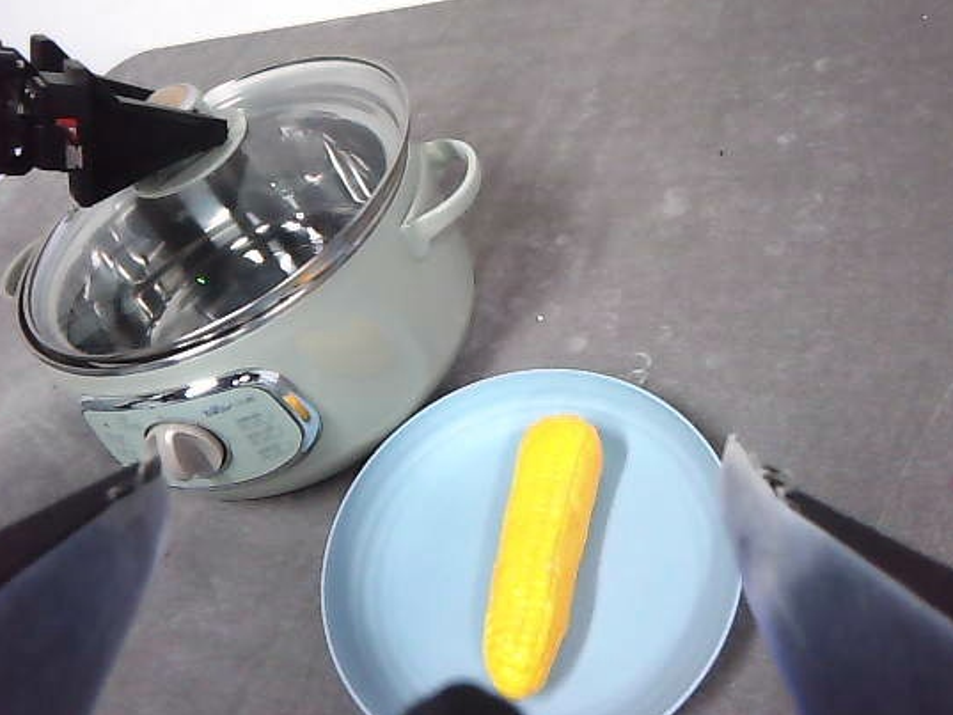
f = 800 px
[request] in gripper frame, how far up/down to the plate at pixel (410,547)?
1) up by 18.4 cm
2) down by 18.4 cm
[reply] 2
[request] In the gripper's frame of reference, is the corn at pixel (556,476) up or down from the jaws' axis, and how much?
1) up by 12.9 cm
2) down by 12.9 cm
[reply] 2
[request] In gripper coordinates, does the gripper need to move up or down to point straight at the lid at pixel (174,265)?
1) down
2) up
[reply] 1
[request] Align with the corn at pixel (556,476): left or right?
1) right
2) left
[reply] 1
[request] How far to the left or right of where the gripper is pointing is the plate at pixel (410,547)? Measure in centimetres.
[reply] Left by 2.0 cm.
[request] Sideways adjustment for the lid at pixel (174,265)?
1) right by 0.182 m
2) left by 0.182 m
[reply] 2
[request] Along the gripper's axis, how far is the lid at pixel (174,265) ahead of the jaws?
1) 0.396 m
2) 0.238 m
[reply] 1
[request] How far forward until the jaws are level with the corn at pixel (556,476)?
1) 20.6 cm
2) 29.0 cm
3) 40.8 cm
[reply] 1
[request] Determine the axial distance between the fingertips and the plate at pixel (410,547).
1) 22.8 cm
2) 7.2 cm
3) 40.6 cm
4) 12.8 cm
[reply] 1
